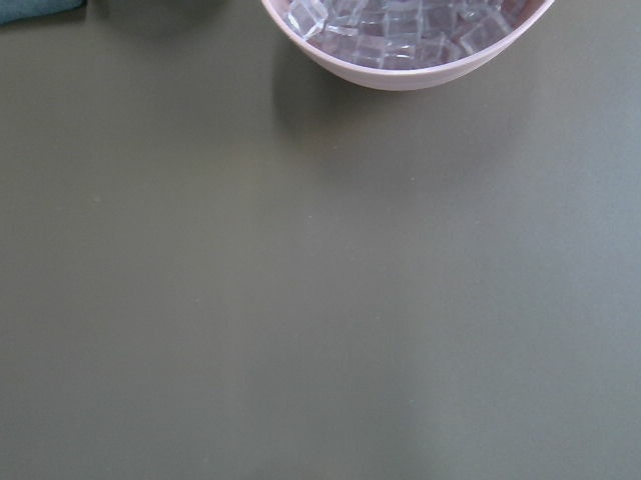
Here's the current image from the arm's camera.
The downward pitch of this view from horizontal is 79 degrees.
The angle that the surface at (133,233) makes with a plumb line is 90 degrees.
